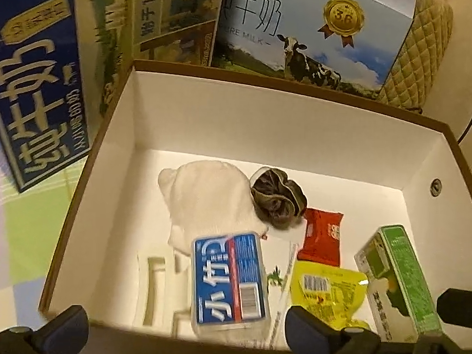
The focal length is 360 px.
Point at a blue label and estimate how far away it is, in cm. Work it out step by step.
Pixel: (227, 264)
Opposite edges: (194, 282), (261, 276)
Size in pixels = sqrt((261 - 194)**2 + (282 - 276)**2) = 67 px
True size ~ 5.0 cm
Distance = focal length * true size / size in pixels = 360 * 5.0 / 67 = 26.9 cm
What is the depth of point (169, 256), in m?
0.332
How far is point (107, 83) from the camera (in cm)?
33.9
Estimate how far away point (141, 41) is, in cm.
32.7
